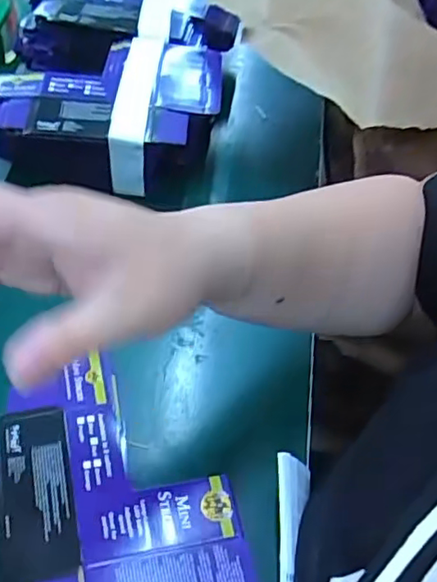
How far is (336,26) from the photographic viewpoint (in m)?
0.533

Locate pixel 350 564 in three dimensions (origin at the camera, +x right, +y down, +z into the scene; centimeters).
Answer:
(6.0, 12.6, 26.2)

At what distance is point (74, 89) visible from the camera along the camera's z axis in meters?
0.533

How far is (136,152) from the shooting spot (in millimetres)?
515

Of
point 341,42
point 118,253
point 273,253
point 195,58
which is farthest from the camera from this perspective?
point 195,58

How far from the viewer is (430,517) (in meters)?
0.246

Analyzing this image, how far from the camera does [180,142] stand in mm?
517

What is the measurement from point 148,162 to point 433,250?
263 millimetres

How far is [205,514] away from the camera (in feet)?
1.089

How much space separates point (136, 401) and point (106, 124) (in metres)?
0.245

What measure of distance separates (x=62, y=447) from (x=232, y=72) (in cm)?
49.3

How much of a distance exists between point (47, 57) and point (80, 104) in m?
0.160

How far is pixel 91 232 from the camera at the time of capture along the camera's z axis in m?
0.239

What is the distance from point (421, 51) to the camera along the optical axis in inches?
20.55

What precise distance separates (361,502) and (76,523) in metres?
0.160

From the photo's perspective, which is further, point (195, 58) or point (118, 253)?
point (195, 58)

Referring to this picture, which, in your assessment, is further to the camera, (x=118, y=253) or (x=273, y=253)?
(x=273, y=253)

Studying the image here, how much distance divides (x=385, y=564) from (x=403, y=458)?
68 millimetres

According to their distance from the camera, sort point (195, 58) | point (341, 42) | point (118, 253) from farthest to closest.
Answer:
point (195, 58) → point (341, 42) → point (118, 253)

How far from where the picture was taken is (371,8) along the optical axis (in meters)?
0.531

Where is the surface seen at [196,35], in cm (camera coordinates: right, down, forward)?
(-2.7, -24.7, 63.1)

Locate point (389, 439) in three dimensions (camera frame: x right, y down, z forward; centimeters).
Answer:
(9.2, 8.3, 32.5)
